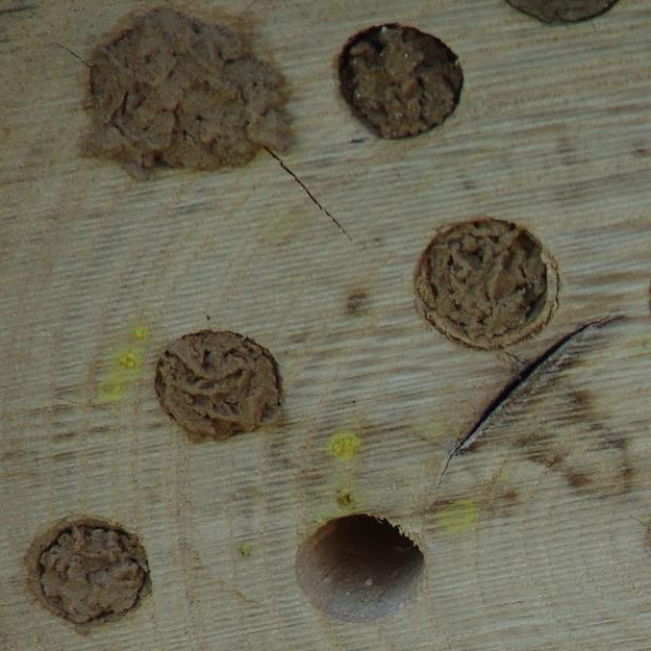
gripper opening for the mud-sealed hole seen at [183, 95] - 1.1 cm.
